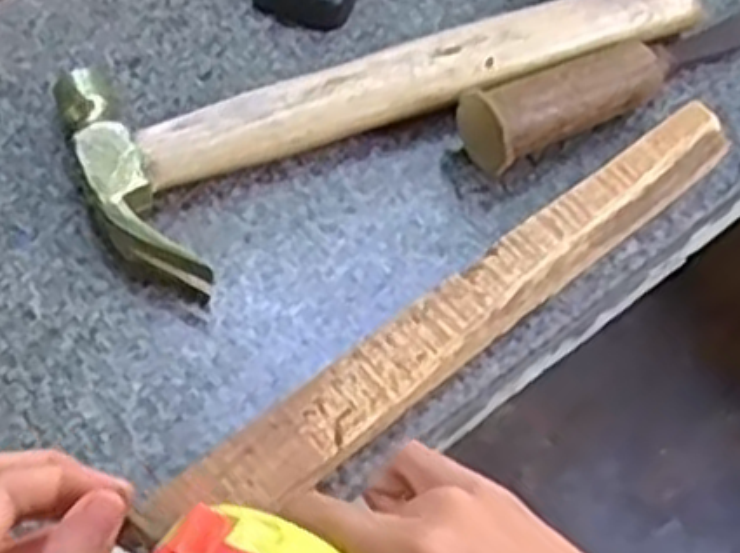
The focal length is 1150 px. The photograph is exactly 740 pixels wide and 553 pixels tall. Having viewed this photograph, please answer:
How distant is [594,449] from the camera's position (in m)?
1.159

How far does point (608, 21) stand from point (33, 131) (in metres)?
0.285

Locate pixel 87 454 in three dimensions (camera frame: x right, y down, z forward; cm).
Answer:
(-11.5, 7.3, 46.5)

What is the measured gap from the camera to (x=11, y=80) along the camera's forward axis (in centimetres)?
54.1

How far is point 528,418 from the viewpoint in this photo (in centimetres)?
116.3

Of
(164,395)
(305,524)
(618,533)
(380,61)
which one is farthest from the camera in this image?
(618,533)

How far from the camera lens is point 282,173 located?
53.6cm

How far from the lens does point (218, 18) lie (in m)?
0.573

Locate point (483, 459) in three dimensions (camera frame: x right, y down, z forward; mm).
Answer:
(110, 180, 1154)

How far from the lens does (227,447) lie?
1.458 feet

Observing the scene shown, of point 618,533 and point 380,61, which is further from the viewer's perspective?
point 618,533

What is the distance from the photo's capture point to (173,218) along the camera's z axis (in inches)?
20.30

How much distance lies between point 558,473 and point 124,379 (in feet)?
2.463

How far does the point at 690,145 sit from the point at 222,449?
0.851 ft

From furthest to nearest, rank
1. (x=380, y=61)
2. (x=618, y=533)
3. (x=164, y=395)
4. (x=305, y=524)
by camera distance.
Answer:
(x=618, y=533) > (x=380, y=61) > (x=164, y=395) > (x=305, y=524)

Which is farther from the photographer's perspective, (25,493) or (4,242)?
(4,242)

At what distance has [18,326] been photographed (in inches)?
19.03

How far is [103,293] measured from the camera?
0.495m

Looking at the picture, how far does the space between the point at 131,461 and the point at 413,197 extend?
0.178 meters

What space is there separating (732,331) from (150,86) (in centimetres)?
77.4

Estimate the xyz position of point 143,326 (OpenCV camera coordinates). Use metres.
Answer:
(-0.097, 0.021, 0.491)

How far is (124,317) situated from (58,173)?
0.081m

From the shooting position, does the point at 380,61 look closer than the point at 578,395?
Yes
